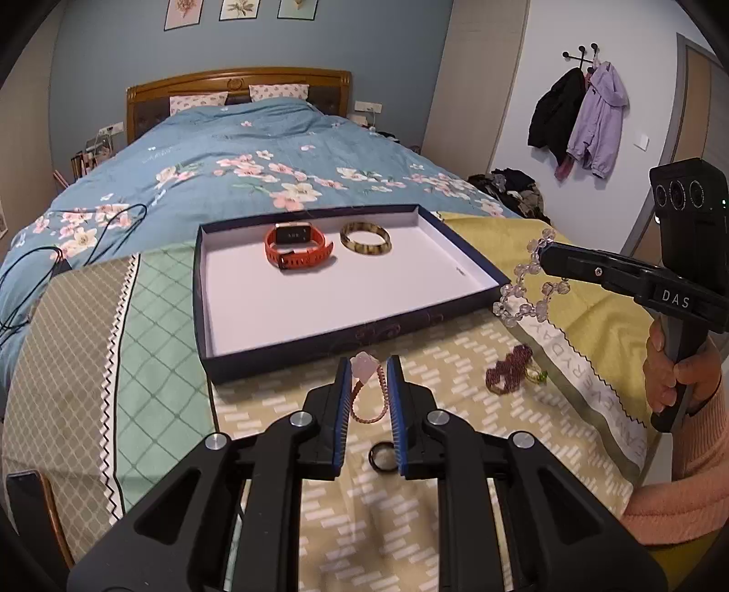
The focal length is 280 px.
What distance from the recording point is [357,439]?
0.532 feet

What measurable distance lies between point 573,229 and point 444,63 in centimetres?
190.8

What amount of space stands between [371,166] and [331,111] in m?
1.39

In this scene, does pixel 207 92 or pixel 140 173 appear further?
pixel 207 92

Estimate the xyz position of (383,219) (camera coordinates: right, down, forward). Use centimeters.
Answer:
(2.2, -10.2, 37.7)

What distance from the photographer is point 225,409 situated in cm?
15.8

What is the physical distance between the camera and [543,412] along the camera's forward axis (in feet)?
0.63

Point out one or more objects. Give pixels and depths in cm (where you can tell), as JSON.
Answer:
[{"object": "pink cord bracelet", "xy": [365, 363]}, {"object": "black ring", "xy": [382, 455]}, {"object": "tortoiseshell bangle", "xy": [366, 238]}, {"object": "orange watch", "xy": [299, 246]}, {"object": "purple bead bracelet", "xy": [508, 369]}, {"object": "dark blue tray", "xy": [346, 339], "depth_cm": 20.1}]

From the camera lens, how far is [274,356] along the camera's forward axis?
17.7cm

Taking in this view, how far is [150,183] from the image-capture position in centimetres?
60.5

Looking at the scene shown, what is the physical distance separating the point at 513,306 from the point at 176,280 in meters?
0.30

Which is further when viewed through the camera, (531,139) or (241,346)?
(531,139)

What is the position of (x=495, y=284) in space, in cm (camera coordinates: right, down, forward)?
(14.5, -1.0, 29.7)

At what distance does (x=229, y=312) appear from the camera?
0.727ft

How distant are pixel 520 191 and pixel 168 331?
1865mm

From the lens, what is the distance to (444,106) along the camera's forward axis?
2.09 metres

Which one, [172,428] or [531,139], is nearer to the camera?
[172,428]

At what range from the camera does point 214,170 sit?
574 mm
